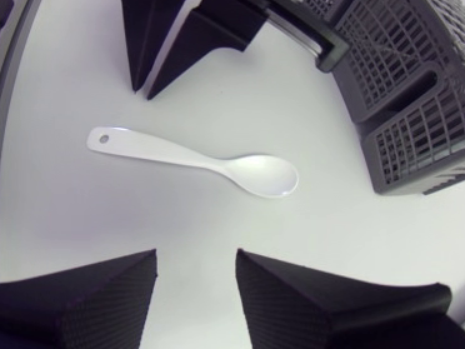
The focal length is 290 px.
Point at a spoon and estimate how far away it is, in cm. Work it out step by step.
Position in the image: (199, 165)
Edges: (86, 142), (297, 182)
Span in the image = √((297 - 86)² + (182 - 142)²) = 215 px
Physical span ≈ 13.9 cm
Distance from the camera = focal length × physical span / span in the image = 290 × 13.9 / 215 = 18.7 cm
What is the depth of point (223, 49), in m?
0.21
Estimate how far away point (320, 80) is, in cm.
21.7
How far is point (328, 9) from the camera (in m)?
0.21
